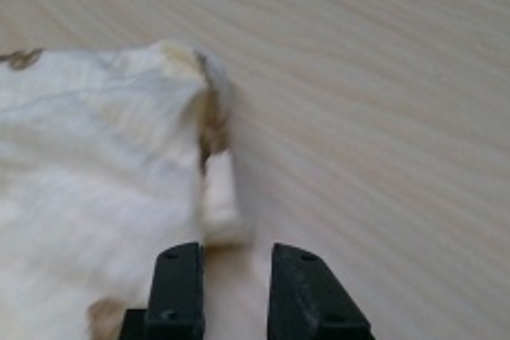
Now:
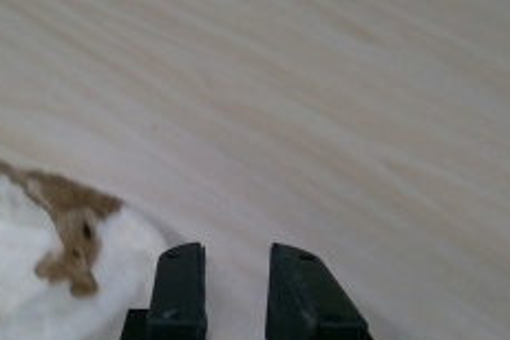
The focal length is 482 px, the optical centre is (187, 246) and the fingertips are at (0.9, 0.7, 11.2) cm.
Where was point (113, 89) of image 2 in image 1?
[394, 44]
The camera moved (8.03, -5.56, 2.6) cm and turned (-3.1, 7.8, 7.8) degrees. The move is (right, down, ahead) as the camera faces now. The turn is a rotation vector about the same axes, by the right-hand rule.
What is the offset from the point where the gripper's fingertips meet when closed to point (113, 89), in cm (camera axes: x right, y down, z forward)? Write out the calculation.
In image 1: (394, 44)
Lens distortion: small
Corrected for the turn = (394, 44) rotated by (3.1, -7.8, -7.8) degrees = (295, 1)
Shift in x = 295 - 113 = 182 px
Pixels from centre = 295 - 187 = 108 px
Depth = (focal length * move right - pixels from centre * move ahead) / shift = (482 * 8.03 - 108 * 2.6) / 182 = (3870.46 - 280.8) / 182 = 3589.66 / 182 = 19.7 cm
Right of the camera = (x - centre x) * depth / focal length = (113 - 187) * 19.7 / 482 = -3.0 cm
Down from the camera = (y - centre y) * depth / focal length = (89 - 246) * 19.7 / 482 = -6.4 cm
Offset = (right, down, depth) - fingertips = (-3.0, -6.4, 19.7) - (0.9, 0.7, 11.2) = (-3.9, -7.1, 8.5) cm
Is that point where the fingertips would close? no
